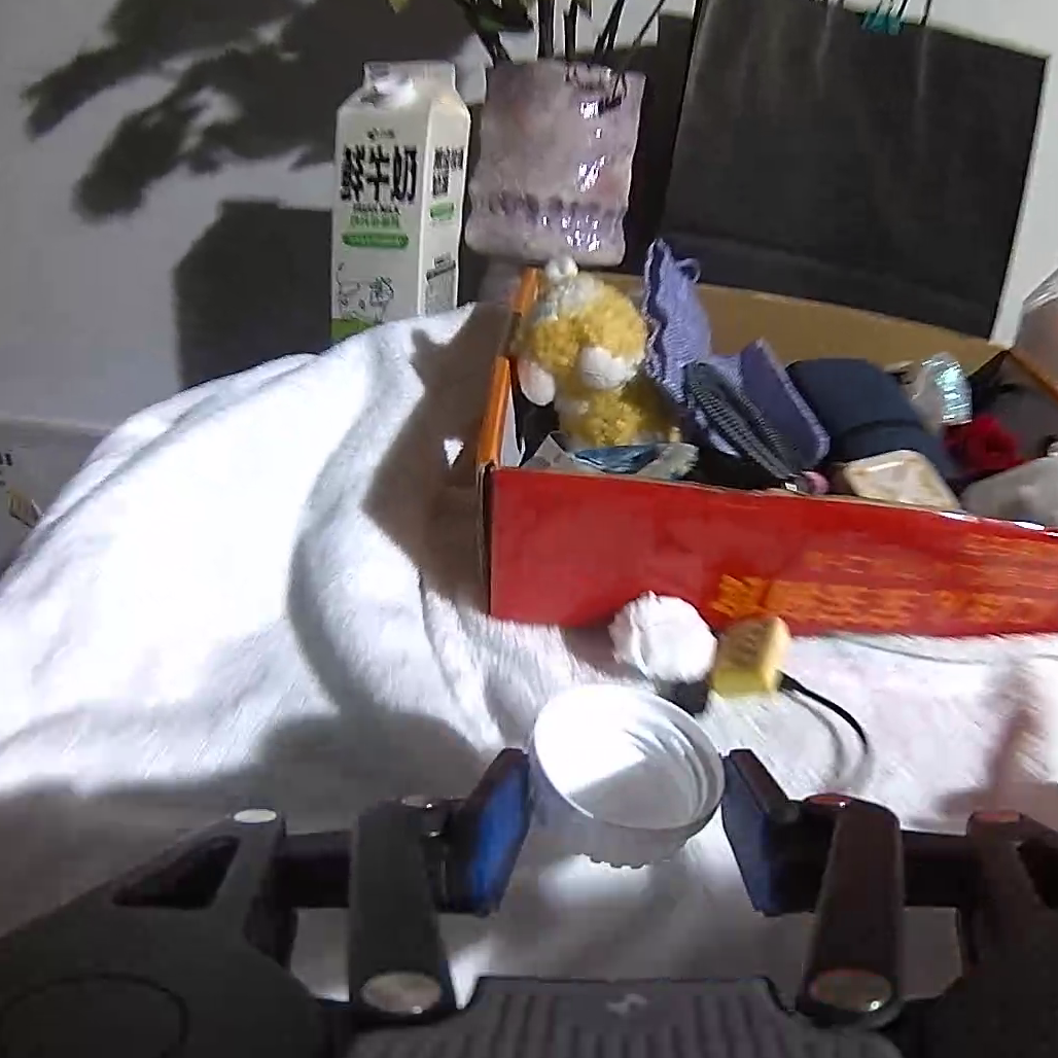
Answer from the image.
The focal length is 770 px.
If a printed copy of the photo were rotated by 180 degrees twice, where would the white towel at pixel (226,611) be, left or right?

left

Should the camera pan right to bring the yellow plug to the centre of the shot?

yes

